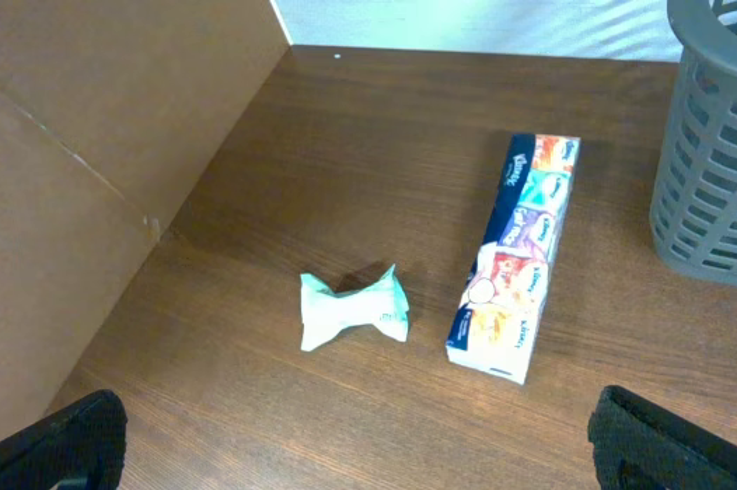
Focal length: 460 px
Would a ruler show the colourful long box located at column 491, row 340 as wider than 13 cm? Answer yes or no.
No

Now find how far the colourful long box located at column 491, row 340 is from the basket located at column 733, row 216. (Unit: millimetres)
~203 mm

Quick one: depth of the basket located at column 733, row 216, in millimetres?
~324 mm

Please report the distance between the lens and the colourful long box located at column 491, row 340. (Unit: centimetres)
~40.6 cm

